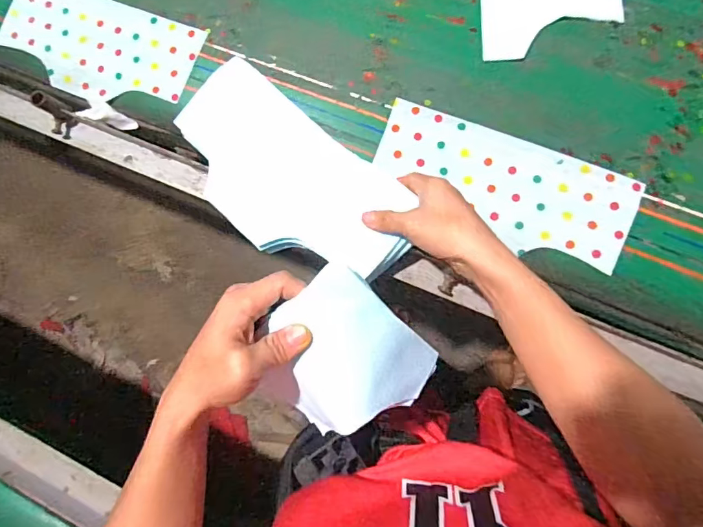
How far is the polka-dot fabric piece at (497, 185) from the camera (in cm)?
51.7
